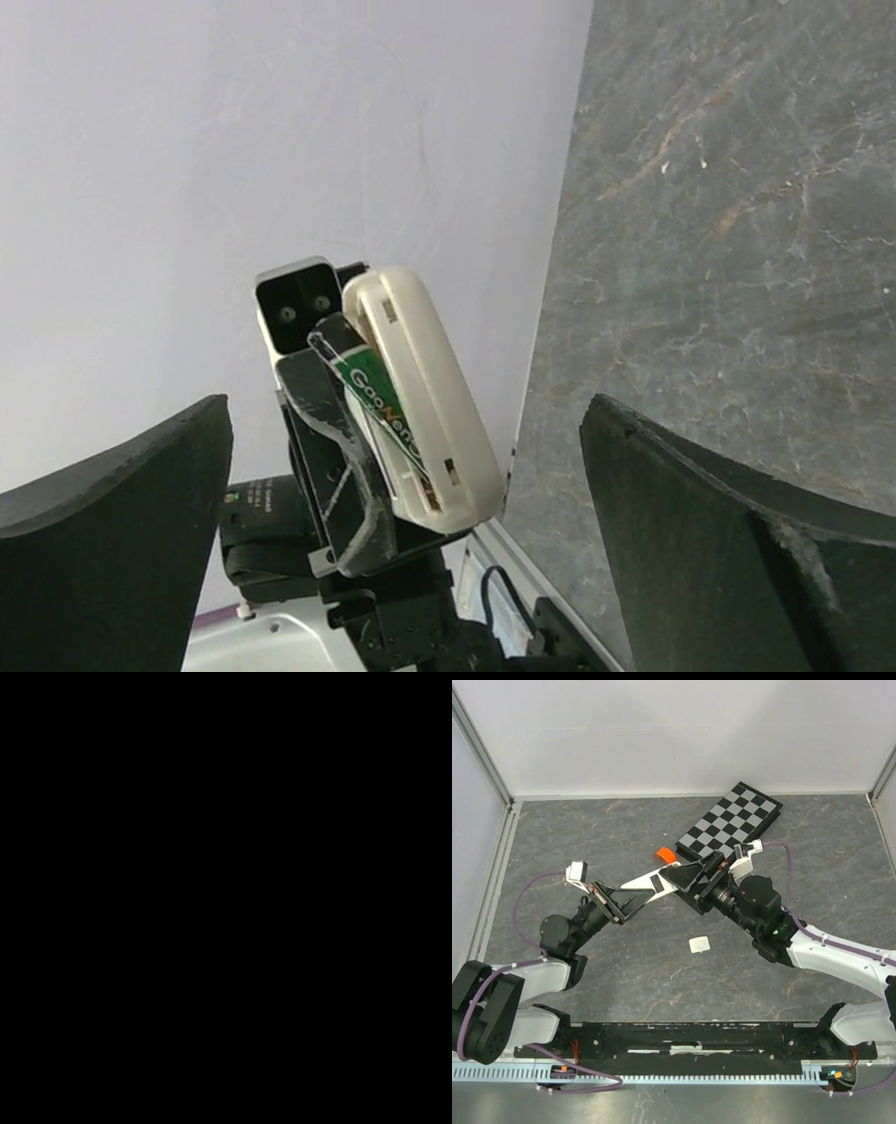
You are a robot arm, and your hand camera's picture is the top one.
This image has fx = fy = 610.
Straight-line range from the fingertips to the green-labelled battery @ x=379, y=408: 20 mm.
